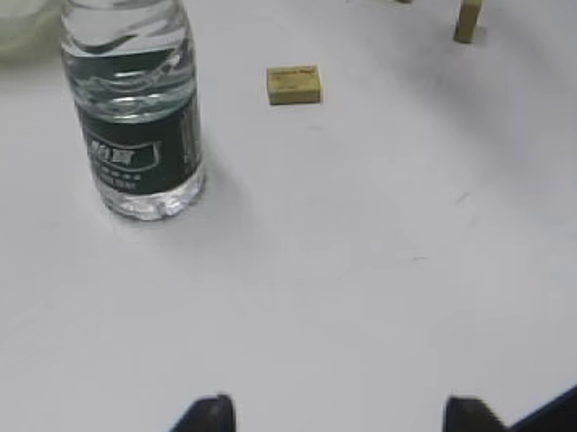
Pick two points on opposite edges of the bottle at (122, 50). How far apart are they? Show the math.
Actual size ≈ 5.7 cm
Opposite edges: (61, 56), (193, 44)
Size in the image = √((193 - 61)² + (56 - 44)²) = 133 px
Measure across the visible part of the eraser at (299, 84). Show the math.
Actual size ≈ 3.2 cm
Opposite edges: (267, 86), (320, 84)
Size in the image = √((320 - 267)² + (86 - 84)²) = 53 px
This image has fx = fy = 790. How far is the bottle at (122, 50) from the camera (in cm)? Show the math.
Depth = focal length · actual size / size in the image = 790 · 5.7 / 133 = 33.9 cm
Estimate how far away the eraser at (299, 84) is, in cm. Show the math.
Depth = focal length · actual size / size in the image = 790 · 3.2 / 53 = 47.7 cm
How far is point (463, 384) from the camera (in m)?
0.384
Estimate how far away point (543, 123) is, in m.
0.490
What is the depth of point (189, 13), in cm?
52.6
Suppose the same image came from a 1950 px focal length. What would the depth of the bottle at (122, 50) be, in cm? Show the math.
Depth = focal length · actual size / size in the image = 1950 · 5.7 / 133 = 83.6 cm
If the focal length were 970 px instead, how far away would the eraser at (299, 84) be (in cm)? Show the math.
Depth = focal length · actual size / size in the image = 970 · 3.2 / 53 = 58.6 cm
